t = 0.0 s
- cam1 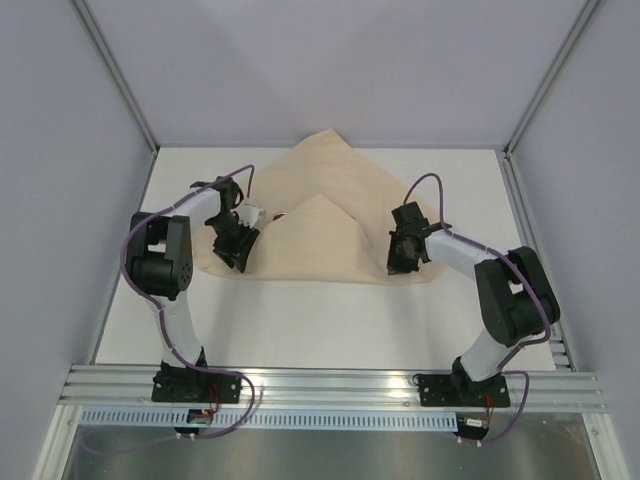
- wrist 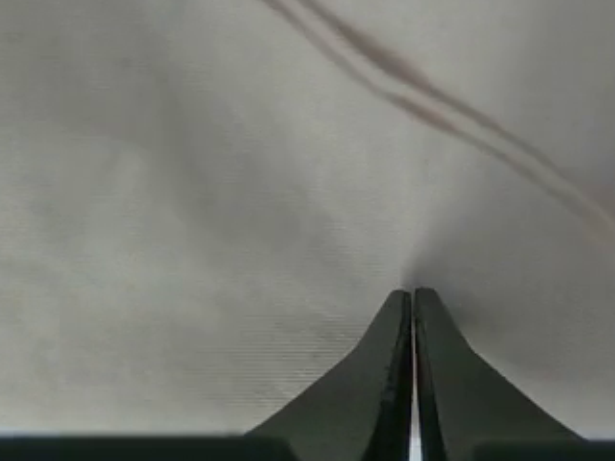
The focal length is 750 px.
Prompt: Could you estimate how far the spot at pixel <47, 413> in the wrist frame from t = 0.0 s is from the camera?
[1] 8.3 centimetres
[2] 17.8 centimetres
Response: [2] 17.8 centimetres

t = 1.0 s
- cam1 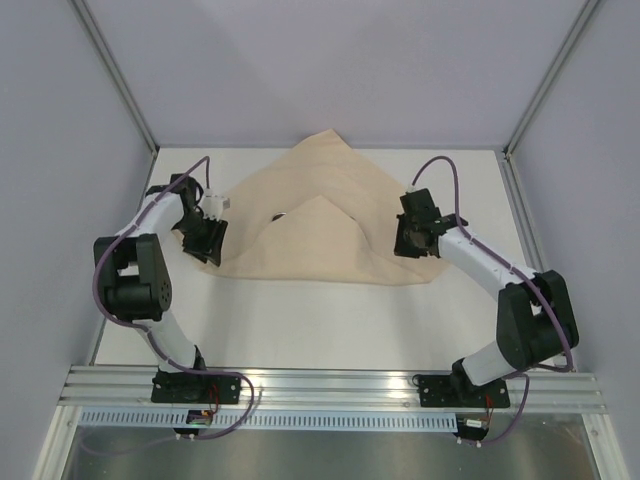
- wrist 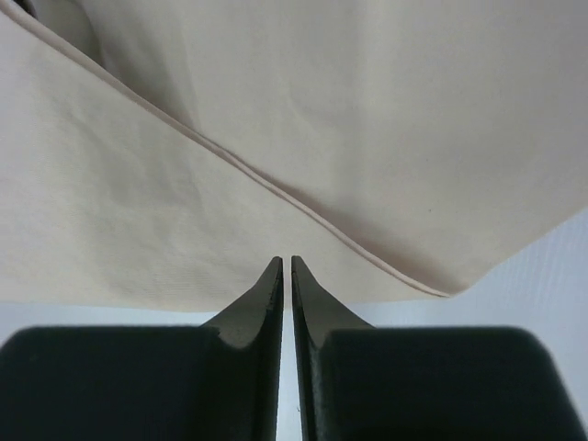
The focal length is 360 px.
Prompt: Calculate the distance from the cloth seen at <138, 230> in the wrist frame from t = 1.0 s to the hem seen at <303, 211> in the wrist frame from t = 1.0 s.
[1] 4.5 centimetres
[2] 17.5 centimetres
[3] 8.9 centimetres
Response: [3] 8.9 centimetres

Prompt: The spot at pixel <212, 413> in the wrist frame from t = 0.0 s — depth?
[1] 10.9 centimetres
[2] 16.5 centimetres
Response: [2] 16.5 centimetres

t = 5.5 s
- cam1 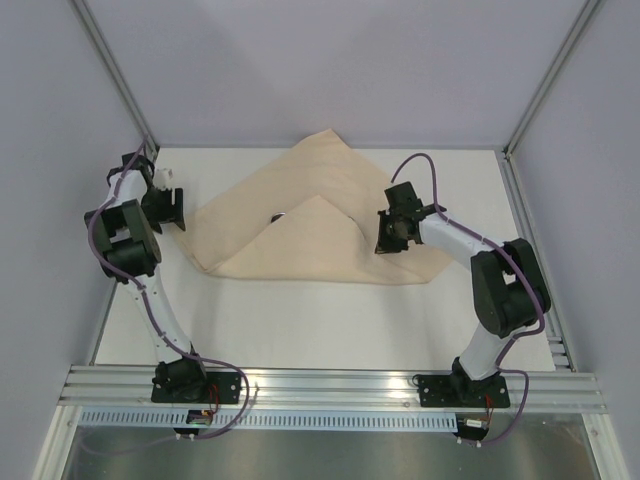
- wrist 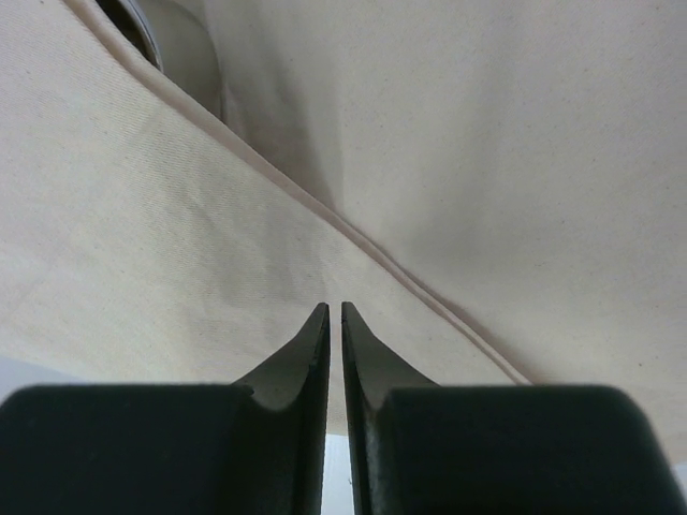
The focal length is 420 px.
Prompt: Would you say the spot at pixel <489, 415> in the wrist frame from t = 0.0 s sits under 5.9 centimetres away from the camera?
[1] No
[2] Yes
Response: [1] No

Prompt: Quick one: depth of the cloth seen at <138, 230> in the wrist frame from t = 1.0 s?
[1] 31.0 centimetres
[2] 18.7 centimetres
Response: [2] 18.7 centimetres

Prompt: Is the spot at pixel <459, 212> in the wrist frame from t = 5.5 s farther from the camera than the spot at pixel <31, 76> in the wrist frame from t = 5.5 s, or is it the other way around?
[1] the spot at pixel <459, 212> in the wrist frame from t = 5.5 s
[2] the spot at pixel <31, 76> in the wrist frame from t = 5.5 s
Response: [1] the spot at pixel <459, 212> in the wrist frame from t = 5.5 s

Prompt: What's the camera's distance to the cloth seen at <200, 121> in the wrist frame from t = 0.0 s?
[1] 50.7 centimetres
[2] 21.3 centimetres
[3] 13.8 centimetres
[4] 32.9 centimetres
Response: [3] 13.8 centimetres

